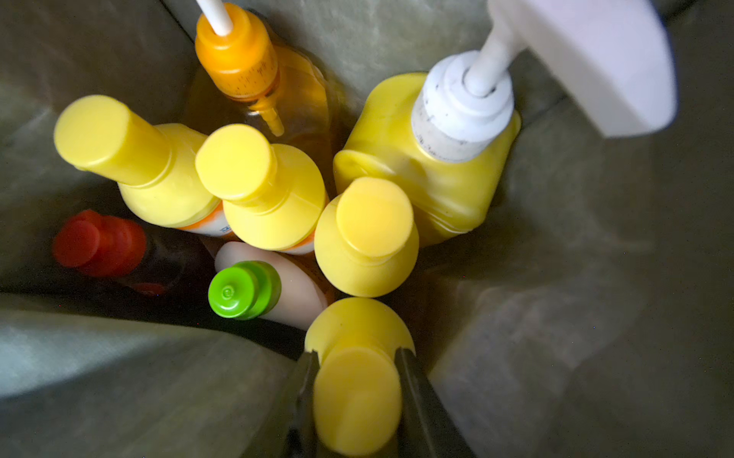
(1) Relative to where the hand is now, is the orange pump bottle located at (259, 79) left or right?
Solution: left
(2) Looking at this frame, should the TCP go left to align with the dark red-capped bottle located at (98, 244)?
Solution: Yes
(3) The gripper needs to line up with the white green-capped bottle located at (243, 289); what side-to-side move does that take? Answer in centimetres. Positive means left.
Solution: 6.0
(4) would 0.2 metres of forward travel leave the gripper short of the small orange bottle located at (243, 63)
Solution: No
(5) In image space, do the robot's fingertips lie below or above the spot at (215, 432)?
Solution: Above
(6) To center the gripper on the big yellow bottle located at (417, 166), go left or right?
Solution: right
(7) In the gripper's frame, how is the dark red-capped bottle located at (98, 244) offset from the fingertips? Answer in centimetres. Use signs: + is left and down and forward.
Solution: 12.7, -2.2, 4.4
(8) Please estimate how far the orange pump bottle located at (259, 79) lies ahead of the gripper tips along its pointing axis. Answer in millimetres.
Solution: 94
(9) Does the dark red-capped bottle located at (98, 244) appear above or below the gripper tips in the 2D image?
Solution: Above
